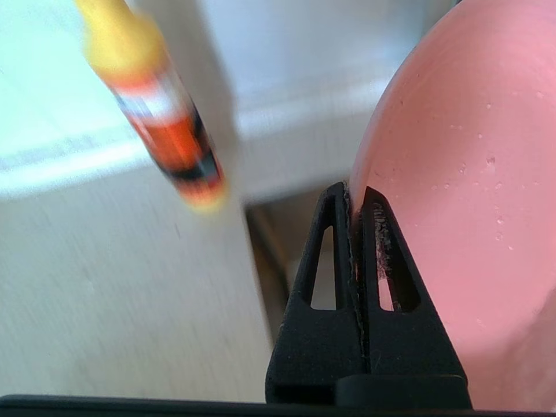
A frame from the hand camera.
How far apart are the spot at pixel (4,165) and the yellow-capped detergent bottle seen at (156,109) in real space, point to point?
28.5 cm

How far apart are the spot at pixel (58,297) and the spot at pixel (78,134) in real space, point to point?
19.6 cm

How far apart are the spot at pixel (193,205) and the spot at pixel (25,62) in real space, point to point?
22.1 cm

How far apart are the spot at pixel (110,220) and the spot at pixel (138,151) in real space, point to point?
9.6 cm

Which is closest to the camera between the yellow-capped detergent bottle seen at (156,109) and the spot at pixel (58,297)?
the yellow-capped detergent bottle seen at (156,109)

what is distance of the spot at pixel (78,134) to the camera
48.1 cm

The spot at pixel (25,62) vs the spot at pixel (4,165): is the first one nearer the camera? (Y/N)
Y

